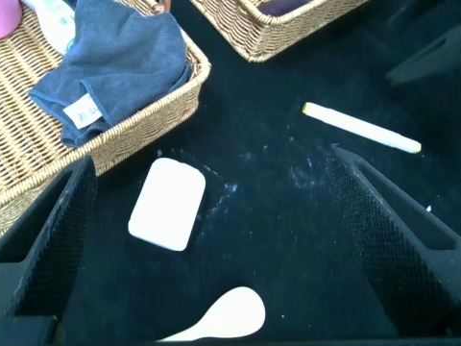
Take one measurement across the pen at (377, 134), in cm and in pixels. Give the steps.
True size ≈ 15.7 cm
Edges: (303, 107), (421, 150)
Size in pixels = √((421 - 303)² + (150 - 107)²) = 126 px
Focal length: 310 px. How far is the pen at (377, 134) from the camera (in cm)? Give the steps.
Distance from the camera = focal length · true size / size in pixels = 310 · 15.7 / 126 = 38.6 cm
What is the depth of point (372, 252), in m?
0.09
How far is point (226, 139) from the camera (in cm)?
36.5
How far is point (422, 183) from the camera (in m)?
0.38
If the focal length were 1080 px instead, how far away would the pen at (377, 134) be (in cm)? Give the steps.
Distance from the camera = focal length · true size / size in pixels = 1080 · 15.7 / 126 = 134.6 cm
